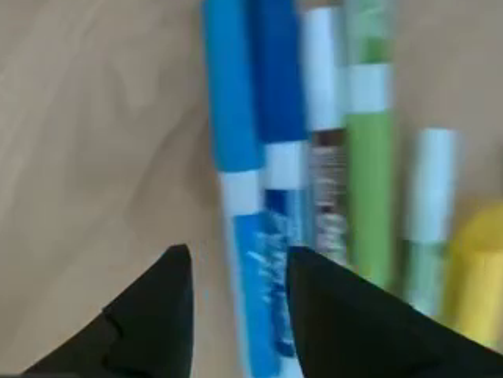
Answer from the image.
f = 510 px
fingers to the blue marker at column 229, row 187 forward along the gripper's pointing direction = 3.8 cm
